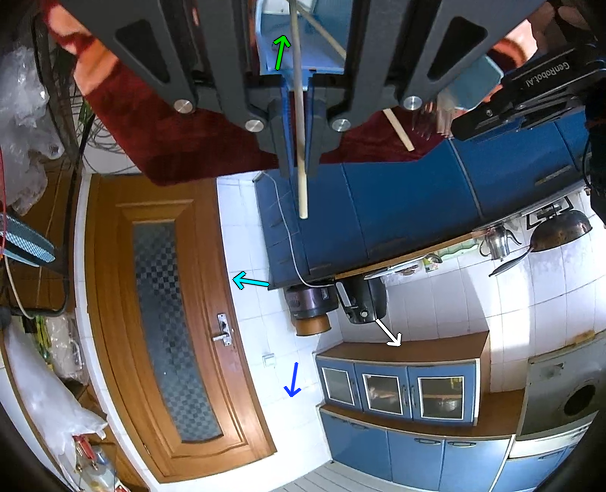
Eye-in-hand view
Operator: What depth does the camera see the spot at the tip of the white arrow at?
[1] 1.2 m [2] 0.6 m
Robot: 1
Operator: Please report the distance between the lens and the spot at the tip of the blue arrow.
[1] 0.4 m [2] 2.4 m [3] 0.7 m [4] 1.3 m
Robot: 4
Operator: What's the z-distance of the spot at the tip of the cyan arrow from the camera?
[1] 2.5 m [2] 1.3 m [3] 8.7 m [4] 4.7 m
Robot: 2
